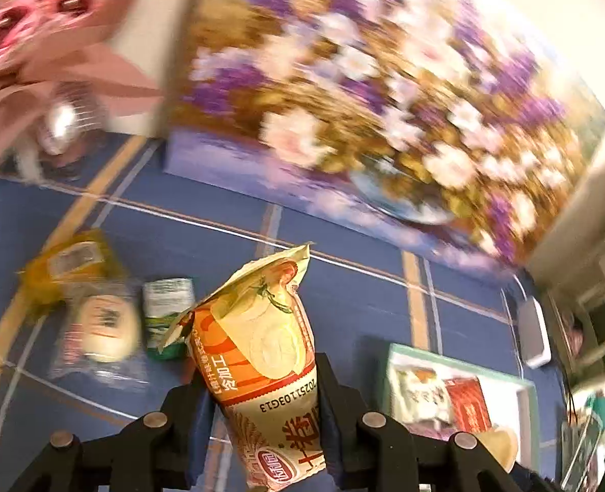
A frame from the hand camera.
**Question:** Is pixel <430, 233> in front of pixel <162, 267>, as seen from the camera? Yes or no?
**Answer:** No.

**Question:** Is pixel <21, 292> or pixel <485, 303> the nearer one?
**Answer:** Pixel <21, 292> is in front.

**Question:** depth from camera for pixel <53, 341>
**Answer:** Roughly 20.6 cm.

